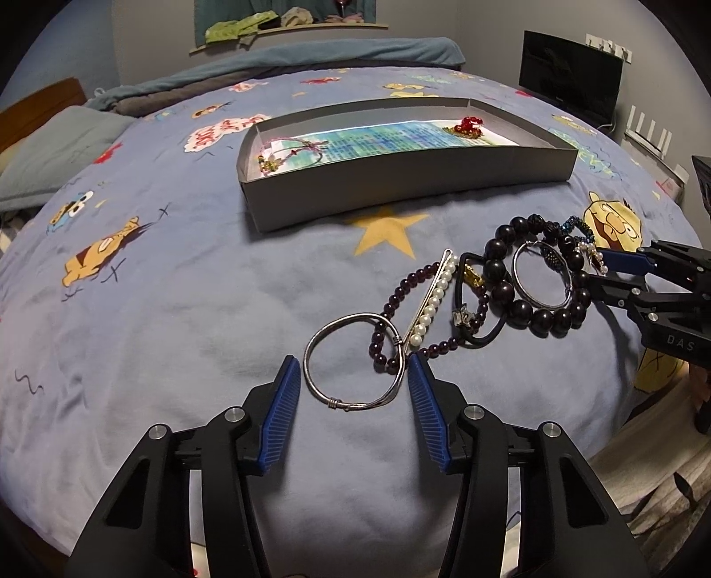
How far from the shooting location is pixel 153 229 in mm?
178

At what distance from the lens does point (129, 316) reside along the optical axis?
0.12 m

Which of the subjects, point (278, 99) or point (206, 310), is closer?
point (206, 310)

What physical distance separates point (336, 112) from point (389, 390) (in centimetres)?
30.2

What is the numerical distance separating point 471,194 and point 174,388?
221mm

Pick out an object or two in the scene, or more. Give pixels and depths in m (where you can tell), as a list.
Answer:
- box [400, 187]: 0.162 m
- silver bangle [353, 361]

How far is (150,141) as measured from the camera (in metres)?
0.40

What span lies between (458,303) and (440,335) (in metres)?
0.02

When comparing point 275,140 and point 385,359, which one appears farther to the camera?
point 275,140

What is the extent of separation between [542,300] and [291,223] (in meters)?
0.16

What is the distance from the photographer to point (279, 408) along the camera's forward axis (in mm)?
81

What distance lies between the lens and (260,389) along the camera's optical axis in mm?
88

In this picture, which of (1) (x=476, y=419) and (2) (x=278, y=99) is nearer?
(1) (x=476, y=419)

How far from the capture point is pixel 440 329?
13.2cm

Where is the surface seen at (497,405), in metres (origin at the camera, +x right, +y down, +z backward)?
(0.066, 0.052, -0.108)

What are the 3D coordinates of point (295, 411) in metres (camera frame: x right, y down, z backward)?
(-0.026, 0.050, -0.108)

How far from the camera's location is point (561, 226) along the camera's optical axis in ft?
0.54

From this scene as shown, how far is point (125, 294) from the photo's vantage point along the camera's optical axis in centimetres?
13.0
